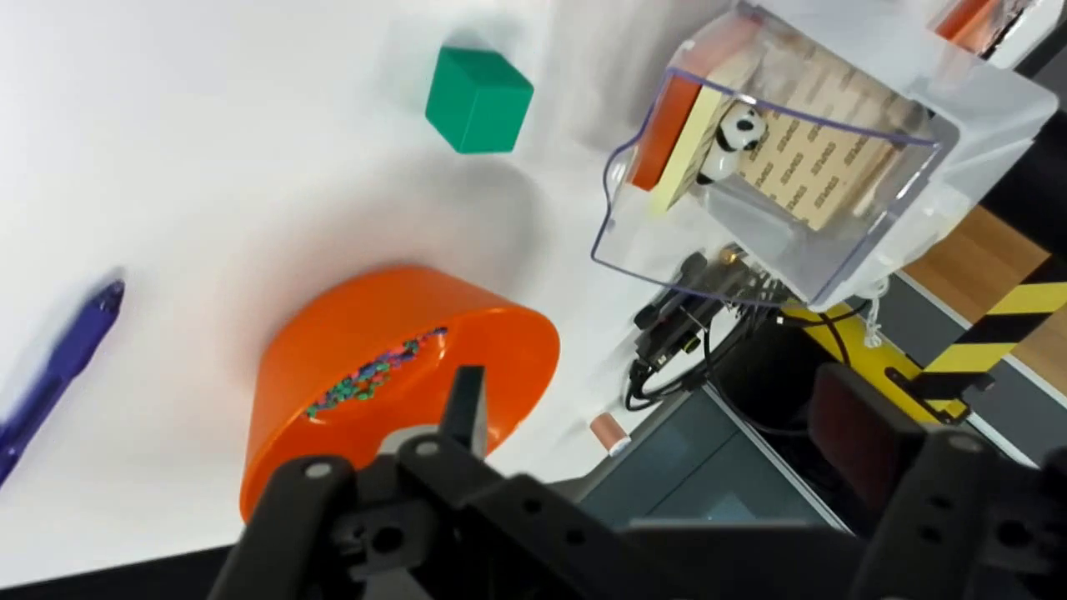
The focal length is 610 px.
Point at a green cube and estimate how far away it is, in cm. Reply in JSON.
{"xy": [479, 100], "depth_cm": 23.2}
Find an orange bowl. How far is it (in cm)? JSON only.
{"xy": [333, 333], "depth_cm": 26.6}
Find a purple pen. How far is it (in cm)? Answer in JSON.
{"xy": [62, 359], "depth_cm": 22.6}
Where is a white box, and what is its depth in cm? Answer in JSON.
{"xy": [992, 109], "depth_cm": 29.4}
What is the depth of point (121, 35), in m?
0.179
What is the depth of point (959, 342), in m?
0.826
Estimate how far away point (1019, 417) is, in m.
3.312
